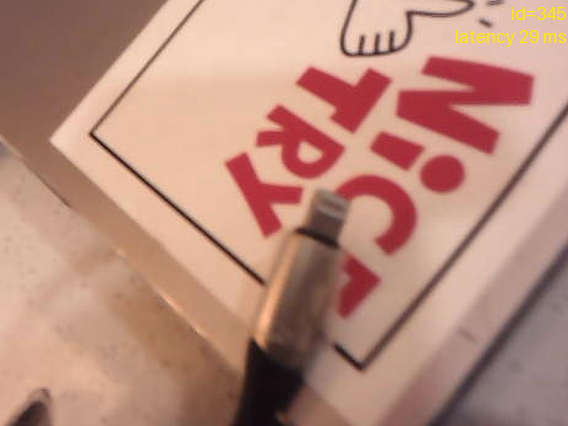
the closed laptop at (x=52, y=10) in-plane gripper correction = Left by 33 millimetres, up by 50 millimetres.
